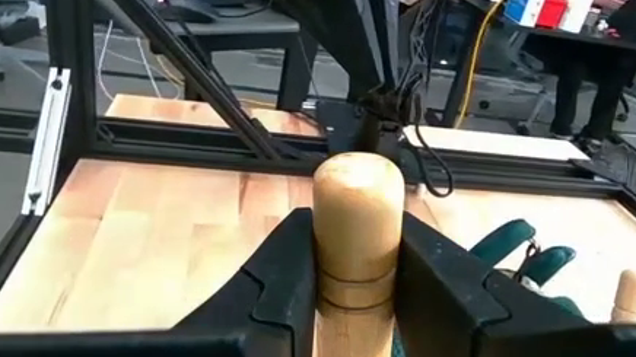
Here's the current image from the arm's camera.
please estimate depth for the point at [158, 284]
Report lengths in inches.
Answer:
16.1 in
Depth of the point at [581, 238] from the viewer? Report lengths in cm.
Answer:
58.6 cm
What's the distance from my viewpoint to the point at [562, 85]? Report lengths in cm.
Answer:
289.1 cm
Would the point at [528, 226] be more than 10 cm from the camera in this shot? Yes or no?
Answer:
yes
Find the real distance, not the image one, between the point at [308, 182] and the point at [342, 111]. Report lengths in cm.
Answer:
18.3 cm
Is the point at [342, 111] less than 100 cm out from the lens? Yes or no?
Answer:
yes
